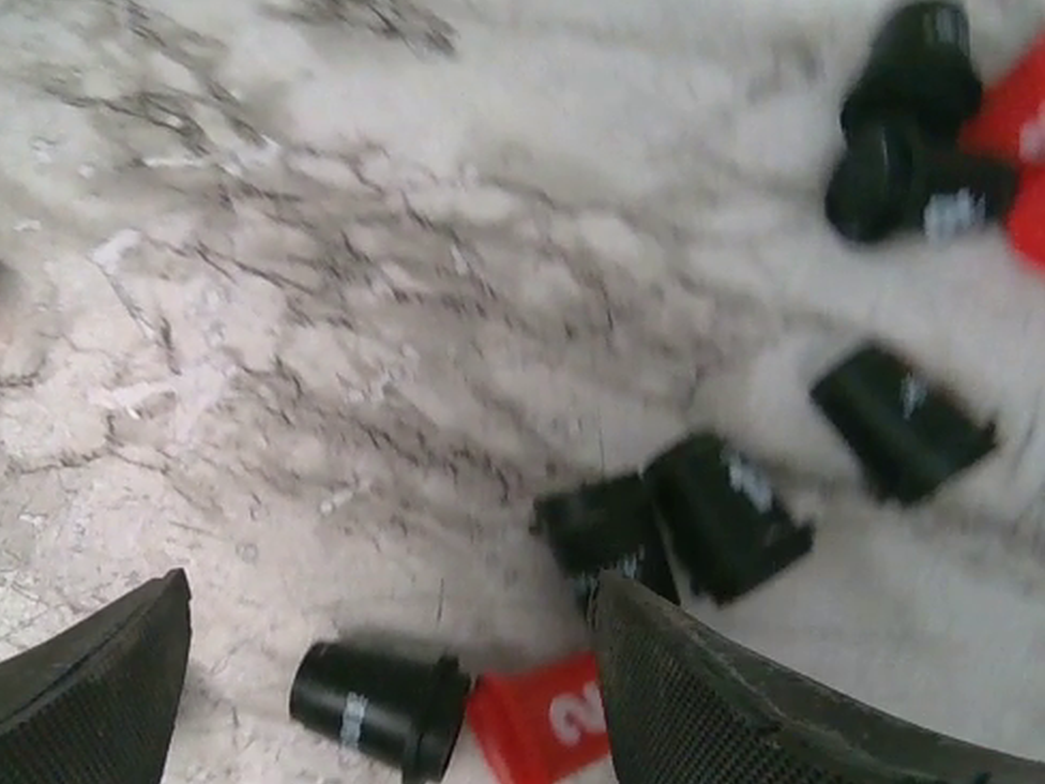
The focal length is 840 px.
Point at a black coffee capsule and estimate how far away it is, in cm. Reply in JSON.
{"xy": [904, 427], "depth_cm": 22.0}
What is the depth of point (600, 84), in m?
0.278
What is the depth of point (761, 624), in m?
0.241
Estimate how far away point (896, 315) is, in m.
0.256
